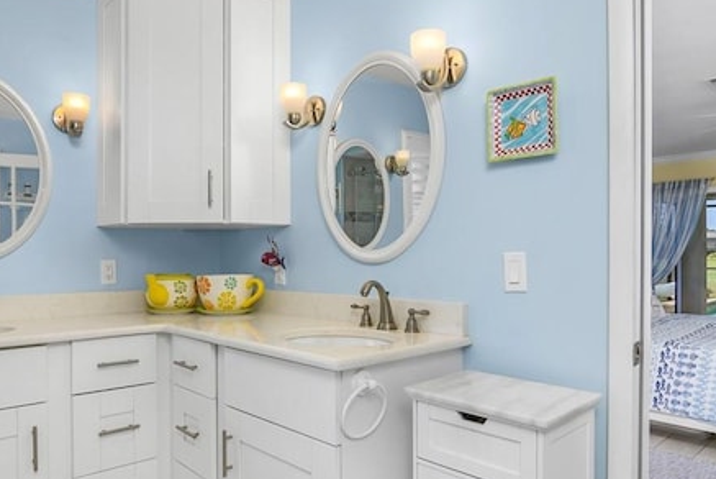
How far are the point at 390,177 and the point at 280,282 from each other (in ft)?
2.81

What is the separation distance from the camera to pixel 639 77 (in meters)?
1.50

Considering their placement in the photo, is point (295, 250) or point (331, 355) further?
point (295, 250)

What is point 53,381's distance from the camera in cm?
183

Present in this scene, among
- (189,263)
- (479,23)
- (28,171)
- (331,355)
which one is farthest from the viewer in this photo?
(189,263)

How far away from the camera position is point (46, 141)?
7.78 ft

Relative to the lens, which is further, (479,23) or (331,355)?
(479,23)

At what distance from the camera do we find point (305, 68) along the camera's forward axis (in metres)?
2.46

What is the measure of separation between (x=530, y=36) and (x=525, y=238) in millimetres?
614

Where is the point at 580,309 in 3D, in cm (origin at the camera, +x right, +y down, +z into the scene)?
(63, 20, 154)

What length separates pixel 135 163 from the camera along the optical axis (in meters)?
2.34

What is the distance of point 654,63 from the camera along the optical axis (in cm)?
350

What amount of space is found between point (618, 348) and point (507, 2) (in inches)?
43.1

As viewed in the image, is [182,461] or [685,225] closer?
[182,461]

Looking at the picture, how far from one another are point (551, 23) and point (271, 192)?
136 centimetres

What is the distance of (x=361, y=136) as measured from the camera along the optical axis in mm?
2187

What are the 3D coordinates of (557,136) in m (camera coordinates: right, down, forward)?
(0.58, -0.30, 1.59)

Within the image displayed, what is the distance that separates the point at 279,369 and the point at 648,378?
1.03 m

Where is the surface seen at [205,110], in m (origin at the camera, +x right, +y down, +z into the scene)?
(-0.67, -0.56, 2.34)

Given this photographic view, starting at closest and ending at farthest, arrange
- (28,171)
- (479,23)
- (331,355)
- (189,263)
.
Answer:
(331,355) < (479,23) < (28,171) < (189,263)

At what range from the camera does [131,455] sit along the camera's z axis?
2.00 metres

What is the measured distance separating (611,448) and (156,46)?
2.28 meters

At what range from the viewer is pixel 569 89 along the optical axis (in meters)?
1.58
